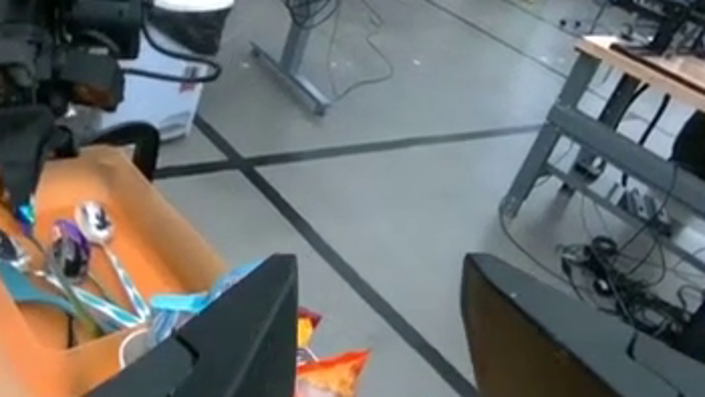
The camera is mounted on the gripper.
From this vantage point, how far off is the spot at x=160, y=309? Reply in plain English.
Estimated at 44 cm.
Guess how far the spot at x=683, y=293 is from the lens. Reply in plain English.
About 262 cm from the camera.
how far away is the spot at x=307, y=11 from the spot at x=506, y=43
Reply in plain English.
I'd say 268 cm.
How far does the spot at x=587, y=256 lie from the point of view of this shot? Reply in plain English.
280 cm or so.
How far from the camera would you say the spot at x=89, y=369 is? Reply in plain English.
It's 49 cm away.
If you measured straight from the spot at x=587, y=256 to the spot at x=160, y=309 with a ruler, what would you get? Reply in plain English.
261 cm or so.
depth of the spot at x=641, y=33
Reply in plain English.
Approximately 295 cm.
